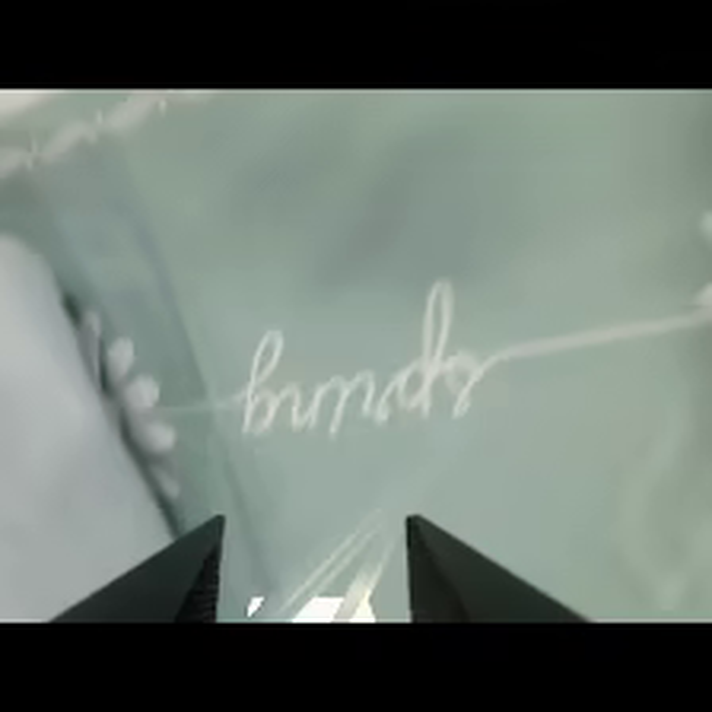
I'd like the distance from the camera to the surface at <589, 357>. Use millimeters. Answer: 218 mm
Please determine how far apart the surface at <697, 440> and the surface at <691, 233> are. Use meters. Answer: 0.059 m
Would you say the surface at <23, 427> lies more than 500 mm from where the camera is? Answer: no
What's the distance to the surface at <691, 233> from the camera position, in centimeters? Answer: 19.7 cm
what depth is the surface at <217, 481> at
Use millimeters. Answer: 303 mm
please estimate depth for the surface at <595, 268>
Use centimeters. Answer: 21.1 cm
